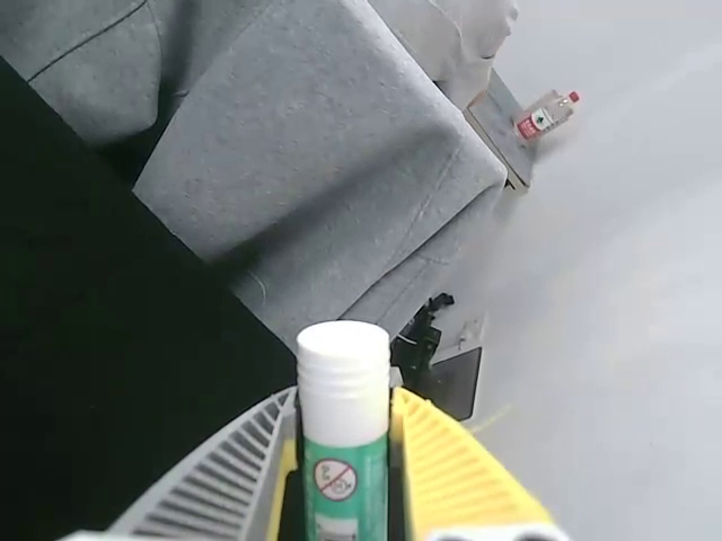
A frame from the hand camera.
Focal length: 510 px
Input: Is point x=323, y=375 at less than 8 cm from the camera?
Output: Nope.
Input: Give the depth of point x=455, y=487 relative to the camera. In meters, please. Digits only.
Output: 0.09
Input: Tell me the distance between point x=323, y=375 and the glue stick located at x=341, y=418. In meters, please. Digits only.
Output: 0.01
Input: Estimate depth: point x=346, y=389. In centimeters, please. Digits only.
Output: 11
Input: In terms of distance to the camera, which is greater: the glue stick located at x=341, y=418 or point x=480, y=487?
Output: glue stick located at x=341, y=418
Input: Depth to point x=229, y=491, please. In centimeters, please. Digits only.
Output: 9
